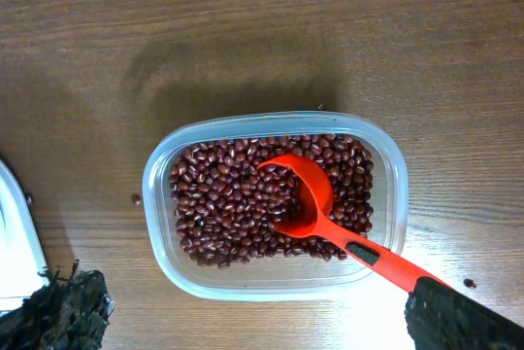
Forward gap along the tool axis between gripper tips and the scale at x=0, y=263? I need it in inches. 5.7in
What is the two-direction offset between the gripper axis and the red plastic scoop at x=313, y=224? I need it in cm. Right 3.4cm, down 4.6cm
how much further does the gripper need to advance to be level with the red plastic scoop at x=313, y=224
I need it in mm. 105mm
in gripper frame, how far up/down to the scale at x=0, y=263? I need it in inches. Down 4.6in
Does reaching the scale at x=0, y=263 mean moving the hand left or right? Left
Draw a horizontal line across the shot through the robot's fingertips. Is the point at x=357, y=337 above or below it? Below
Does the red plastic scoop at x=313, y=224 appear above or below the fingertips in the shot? Above
